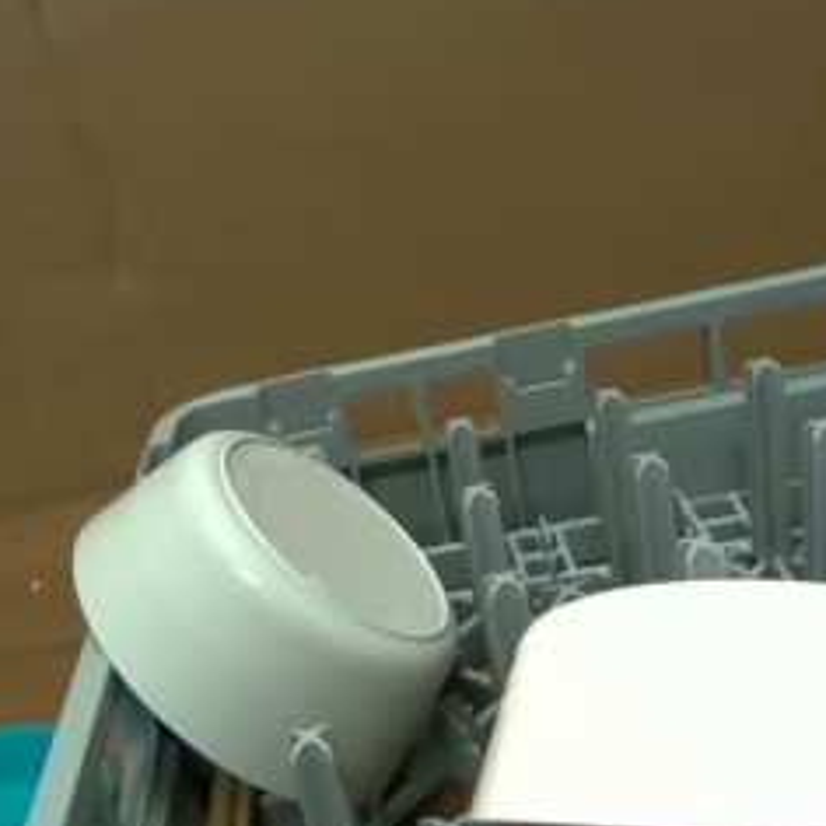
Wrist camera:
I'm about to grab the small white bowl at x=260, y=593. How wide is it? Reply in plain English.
Probably around 10.4 cm.

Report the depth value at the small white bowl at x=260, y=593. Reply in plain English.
The small white bowl at x=260, y=593 sits about 28.9 cm away.

